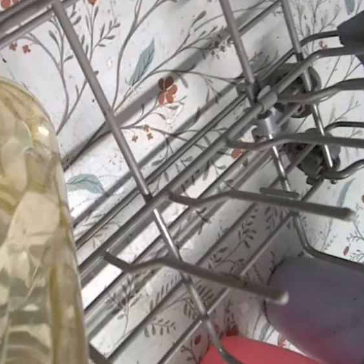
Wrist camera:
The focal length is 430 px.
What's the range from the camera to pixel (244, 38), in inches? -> About 11.4 inches from the camera.
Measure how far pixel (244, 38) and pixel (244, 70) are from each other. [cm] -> Around 2.0 centimeters.
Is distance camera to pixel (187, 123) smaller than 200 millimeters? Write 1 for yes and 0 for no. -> 0
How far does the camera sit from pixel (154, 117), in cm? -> The depth is 24.7 centimeters.
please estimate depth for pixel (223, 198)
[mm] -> Approximately 287 millimeters.
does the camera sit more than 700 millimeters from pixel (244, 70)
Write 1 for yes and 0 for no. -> 0
